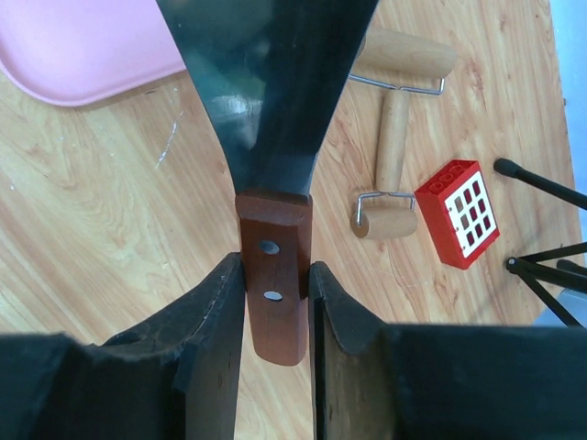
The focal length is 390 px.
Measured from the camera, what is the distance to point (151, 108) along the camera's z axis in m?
0.268

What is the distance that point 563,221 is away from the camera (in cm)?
55.0

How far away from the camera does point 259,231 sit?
11.7 centimetres

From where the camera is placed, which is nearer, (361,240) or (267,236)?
(267,236)

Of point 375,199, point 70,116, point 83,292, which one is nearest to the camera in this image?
point 70,116

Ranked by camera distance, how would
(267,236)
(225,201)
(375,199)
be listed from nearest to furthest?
(267,236) < (225,201) < (375,199)

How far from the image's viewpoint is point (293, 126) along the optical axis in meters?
0.097

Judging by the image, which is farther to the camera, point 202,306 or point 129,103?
point 129,103

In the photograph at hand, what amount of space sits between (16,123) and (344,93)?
241 millimetres

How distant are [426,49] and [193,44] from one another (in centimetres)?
30.8

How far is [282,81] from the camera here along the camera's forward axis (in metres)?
0.088

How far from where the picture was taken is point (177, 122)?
27.8cm

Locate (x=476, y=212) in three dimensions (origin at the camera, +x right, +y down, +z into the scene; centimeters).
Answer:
(18.8, -0.8, 40.3)

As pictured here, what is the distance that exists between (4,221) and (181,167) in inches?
4.45

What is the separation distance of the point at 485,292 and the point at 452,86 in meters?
0.256

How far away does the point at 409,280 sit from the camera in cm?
41.9

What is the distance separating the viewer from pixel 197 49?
8.5cm

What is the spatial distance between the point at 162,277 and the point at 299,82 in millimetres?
237

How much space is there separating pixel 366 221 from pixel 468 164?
138 millimetres

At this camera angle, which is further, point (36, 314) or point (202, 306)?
point (36, 314)

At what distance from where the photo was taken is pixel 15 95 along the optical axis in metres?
0.230

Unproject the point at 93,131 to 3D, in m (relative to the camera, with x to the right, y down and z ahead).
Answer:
(-0.130, -0.057, 0.253)

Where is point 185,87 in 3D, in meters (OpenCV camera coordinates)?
(-0.076, -0.093, 0.276)
